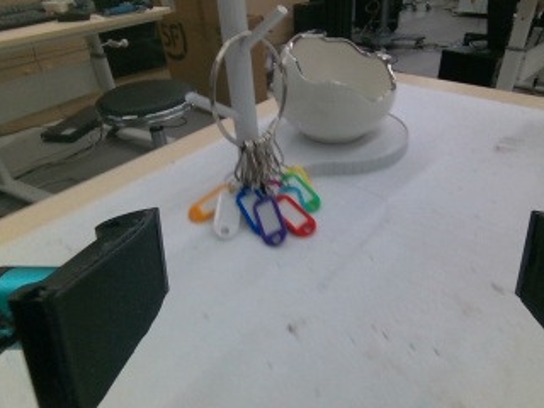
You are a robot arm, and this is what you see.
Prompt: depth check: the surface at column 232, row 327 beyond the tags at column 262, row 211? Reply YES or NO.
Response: NO

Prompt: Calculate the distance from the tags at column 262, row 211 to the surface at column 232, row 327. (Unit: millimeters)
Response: 111 mm

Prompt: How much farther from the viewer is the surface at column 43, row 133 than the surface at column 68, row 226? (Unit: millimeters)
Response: 1727 mm

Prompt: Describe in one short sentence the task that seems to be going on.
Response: The gripper seems to be approaching a ring of colourful key tags hanging on a stand, perhaps to handle it.

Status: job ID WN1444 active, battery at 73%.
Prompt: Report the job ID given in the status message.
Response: WN1444

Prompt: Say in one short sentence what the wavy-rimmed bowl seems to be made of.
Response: It looks like glazed white ceramic with a silvery rim.

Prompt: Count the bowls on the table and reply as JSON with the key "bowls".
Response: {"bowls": 1}

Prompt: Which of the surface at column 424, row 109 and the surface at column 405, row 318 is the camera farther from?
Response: the surface at column 424, row 109

